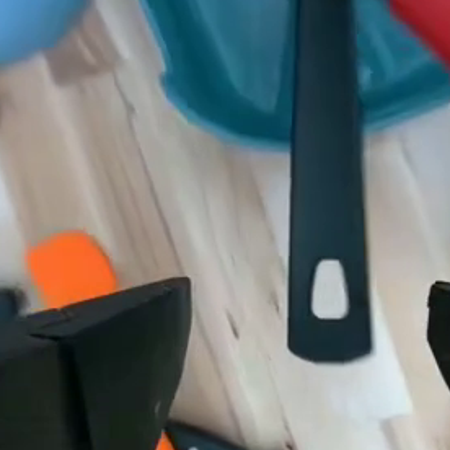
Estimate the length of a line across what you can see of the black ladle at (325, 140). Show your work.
Physical span ≈ 2.1 cm
Opposite edges: (291, 140), (361, 140)
Span in pixels = 361 − 291 = 70 px
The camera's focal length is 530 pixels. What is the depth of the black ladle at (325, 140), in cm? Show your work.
Depth = focal length × physical span ÷ span in pixels = 530 × 2.1 ÷ 70 = 15.9 cm
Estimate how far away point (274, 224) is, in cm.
29.2
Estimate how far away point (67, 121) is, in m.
0.289
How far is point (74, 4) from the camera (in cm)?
28.5
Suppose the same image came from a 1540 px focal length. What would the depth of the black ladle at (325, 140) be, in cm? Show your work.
Depth = focal length × physical span ÷ span in pixels = 1540 × 2.1 ÷ 70 = 46.2 cm
